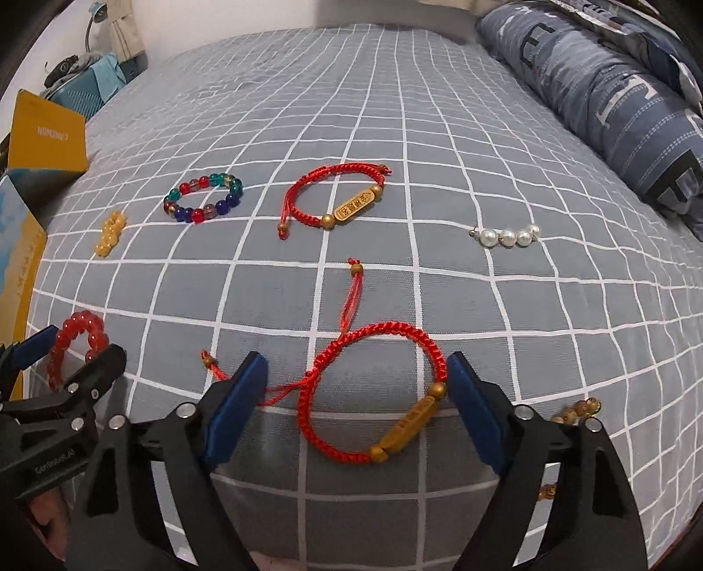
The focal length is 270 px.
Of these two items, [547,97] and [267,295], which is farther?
[547,97]

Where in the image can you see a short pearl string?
(508, 236)

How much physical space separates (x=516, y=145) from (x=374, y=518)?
0.36 meters

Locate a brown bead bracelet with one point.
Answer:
[576, 410]

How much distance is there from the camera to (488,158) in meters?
0.22

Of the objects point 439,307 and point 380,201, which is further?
point 380,201

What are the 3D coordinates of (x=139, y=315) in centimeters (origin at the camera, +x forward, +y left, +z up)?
(12.1, 13.0, -1.7)

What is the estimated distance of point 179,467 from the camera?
0.04 meters

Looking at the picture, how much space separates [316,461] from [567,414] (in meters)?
0.12

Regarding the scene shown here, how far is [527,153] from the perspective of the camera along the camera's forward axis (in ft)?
0.79

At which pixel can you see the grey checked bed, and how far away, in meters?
[395, 110], 0.287 meters

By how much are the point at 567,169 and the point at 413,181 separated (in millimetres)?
221

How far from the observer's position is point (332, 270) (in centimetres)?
14.0

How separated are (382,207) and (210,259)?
11.1cm

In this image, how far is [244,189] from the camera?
0.18m

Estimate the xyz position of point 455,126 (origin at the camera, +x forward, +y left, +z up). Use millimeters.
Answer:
(263, -112, 186)

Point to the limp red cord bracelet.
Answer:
(373, 391)

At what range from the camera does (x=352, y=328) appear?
12.5cm

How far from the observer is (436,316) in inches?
5.10

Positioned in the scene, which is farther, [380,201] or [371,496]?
[380,201]

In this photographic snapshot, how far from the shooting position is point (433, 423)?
10.3 cm
